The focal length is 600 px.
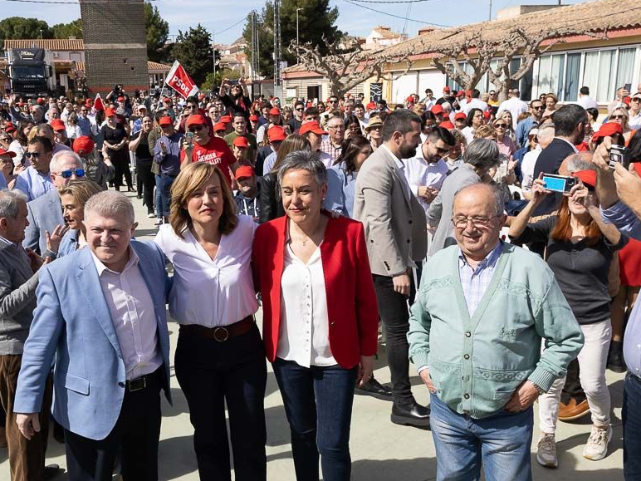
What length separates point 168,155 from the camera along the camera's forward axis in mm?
9065

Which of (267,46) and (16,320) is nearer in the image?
(16,320)

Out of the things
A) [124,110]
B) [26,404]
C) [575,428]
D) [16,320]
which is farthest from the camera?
[124,110]

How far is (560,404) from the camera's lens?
436 centimetres

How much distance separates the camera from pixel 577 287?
145 inches

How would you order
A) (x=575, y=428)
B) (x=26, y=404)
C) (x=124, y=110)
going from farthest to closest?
(x=124, y=110) > (x=575, y=428) > (x=26, y=404)

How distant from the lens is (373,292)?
2.90 m

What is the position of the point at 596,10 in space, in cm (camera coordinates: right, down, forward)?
(1056, -890, 2472)

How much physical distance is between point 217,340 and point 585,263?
7.31 ft

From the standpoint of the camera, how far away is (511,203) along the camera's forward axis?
5035mm

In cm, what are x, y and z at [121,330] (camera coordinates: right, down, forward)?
(-86, 39, 253)

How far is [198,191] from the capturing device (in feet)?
8.68

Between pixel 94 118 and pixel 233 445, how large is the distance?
1531 centimetres

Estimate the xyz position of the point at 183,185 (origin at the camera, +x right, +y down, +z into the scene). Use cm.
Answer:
(-62, -25, 266)

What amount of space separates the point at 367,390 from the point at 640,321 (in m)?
2.42

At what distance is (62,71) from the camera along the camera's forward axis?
179 ft

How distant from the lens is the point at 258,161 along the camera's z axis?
7708 millimetres

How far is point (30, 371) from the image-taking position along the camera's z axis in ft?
7.98

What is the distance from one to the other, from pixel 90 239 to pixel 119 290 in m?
0.26

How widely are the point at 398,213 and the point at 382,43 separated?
2291 inches

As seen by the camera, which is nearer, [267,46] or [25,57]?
[25,57]

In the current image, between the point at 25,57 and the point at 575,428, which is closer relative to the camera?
the point at 575,428

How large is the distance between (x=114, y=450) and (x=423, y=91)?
28.7m
